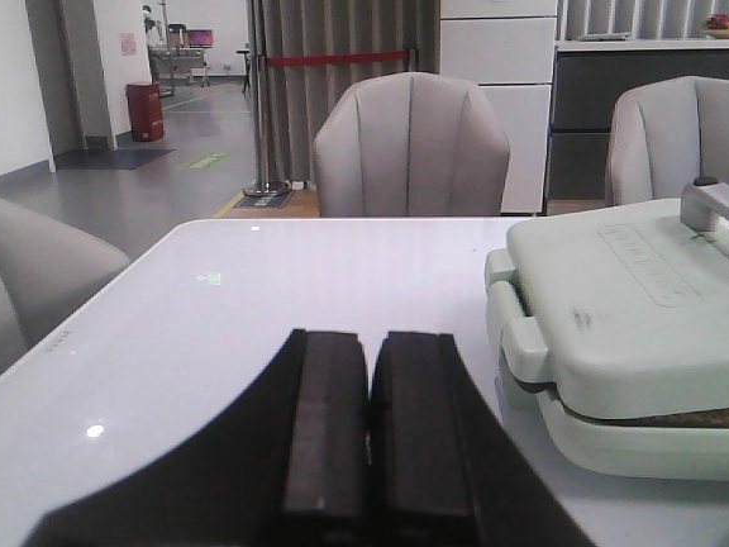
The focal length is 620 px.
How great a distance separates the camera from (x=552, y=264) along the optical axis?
45.7 cm

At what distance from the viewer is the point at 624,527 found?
1.175 feet

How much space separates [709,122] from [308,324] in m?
1.117

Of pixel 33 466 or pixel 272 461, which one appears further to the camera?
pixel 33 466

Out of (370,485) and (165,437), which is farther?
(165,437)

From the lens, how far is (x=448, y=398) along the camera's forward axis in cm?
9.3

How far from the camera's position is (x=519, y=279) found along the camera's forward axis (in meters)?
0.481

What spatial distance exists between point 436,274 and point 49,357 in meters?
0.401

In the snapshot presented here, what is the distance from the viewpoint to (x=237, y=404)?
0.290 feet

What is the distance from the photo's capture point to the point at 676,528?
35.6 cm

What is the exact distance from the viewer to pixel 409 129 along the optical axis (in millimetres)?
1599

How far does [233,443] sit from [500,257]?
45.8cm

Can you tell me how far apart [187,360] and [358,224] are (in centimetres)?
41.8

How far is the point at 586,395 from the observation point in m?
0.344

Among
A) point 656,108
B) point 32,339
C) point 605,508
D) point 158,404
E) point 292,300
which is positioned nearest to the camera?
point 605,508

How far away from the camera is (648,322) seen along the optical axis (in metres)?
0.364

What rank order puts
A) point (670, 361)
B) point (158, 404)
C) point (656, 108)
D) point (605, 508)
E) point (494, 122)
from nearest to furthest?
point (670, 361) < point (605, 508) < point (158, 404) < point (656, 108) < point (494, 122)

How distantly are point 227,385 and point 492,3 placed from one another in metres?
2.911

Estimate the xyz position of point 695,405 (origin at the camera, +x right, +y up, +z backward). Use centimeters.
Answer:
(17.7, -7.0, -33.7)

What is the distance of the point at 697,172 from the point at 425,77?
2.246ft

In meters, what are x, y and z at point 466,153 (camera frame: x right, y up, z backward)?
(0.254, 0.298, -1.529)

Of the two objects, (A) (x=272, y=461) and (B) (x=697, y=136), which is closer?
(A) (x=272, y=461)

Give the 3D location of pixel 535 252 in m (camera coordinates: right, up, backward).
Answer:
(0.134, 0.016, -0.483)
